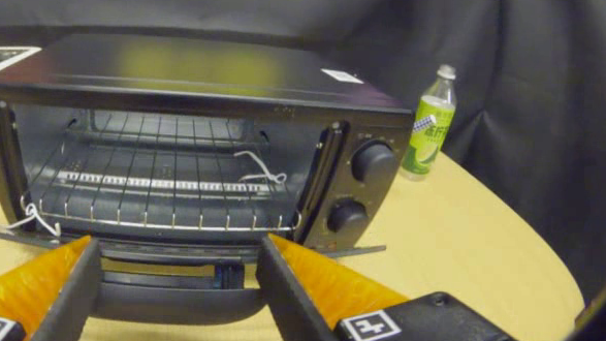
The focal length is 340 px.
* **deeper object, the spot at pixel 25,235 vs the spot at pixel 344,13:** The spot at pixel 344,13.
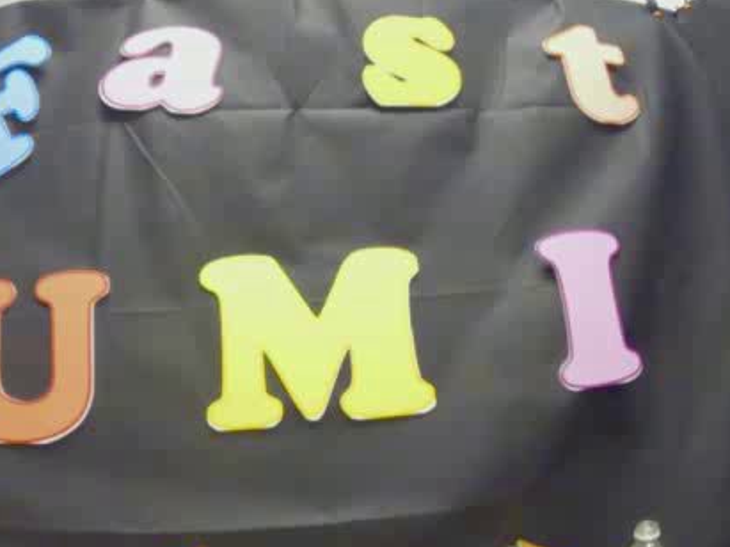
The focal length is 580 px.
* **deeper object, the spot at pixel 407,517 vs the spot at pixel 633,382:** The spot at pixel 633,382.
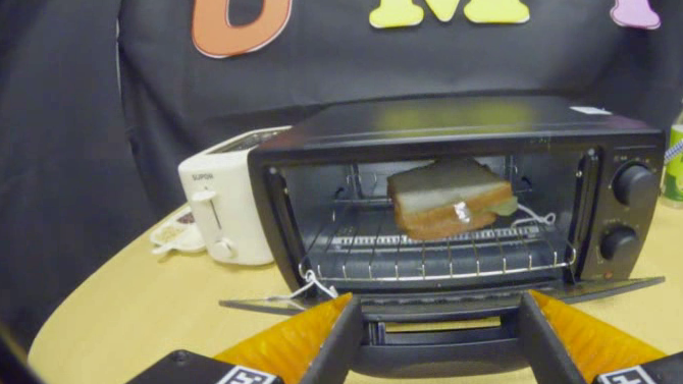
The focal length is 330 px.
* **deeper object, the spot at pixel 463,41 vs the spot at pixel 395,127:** The spot at pixel 463,41.
